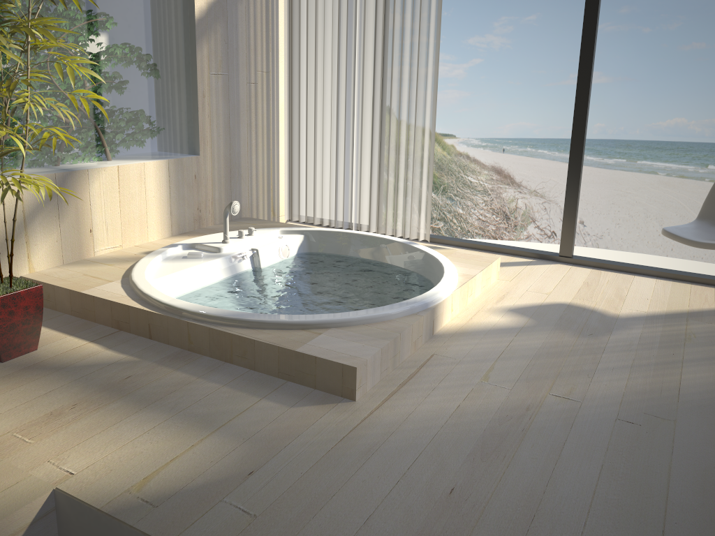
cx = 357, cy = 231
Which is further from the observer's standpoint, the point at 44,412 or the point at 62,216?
the point at 62,216

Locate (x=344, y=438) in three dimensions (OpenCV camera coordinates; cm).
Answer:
(-4, 63, 187)

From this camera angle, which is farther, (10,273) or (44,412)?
(10,273)

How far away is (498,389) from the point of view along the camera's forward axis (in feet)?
7.20

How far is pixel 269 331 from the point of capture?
234 cm

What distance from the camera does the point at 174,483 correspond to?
5.38 ft

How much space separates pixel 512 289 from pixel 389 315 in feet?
3.50

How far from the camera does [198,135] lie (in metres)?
3.82

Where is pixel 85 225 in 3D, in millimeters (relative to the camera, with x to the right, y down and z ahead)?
(-1403, -30, 3189)

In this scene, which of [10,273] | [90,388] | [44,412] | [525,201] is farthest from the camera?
[525,201]

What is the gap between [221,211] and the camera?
4.10 metres

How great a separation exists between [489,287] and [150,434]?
1.99 meters

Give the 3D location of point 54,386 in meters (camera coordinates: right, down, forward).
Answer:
(-1.05, 0.54, 2.14)

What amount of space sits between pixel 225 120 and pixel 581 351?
2.61 meters

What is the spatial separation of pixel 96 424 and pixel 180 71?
7.75 ft

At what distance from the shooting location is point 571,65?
510 inches

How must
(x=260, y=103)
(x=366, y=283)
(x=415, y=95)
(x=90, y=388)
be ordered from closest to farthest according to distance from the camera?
1. (x=90, y=388)
2. (x=366, y=283)
3. (x=415, y=95)
4. (x=260, y=103)

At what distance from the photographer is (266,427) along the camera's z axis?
6.29 feet

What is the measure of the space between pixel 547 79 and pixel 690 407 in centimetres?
1201

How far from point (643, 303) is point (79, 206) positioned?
2.90 meters

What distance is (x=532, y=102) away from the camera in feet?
43.6

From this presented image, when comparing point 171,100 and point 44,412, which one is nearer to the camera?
point 44,412

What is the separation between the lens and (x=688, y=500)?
162 cm
